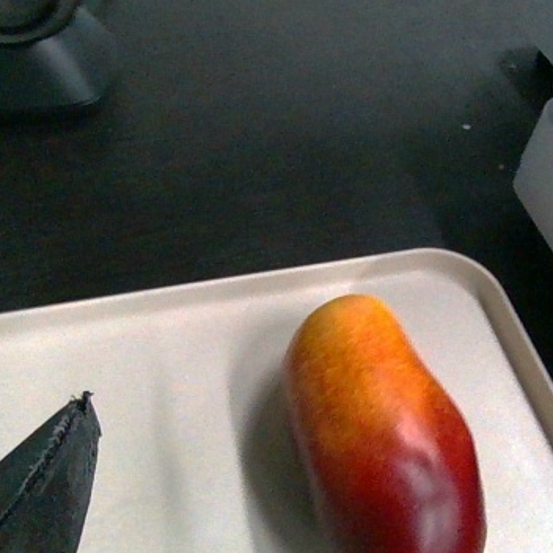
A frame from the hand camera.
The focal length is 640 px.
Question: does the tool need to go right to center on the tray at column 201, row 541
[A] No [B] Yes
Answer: [A] No

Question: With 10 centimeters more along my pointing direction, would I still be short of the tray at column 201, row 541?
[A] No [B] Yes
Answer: [A] No

